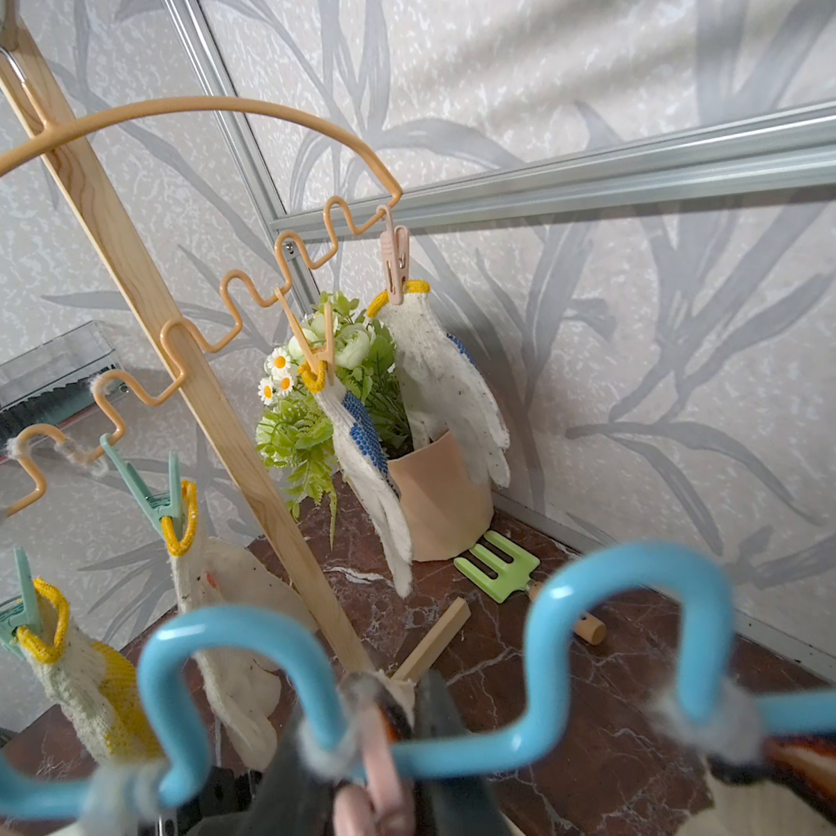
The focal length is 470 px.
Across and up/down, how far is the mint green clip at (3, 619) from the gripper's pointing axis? 7.8 inches to the left / 4.5 inches down.
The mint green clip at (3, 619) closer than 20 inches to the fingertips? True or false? True.
